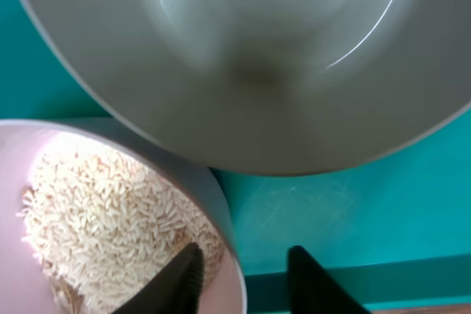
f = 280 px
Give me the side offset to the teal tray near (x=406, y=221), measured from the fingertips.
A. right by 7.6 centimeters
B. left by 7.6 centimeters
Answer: A.
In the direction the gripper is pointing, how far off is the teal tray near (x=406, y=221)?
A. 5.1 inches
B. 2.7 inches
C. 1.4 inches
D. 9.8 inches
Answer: C.
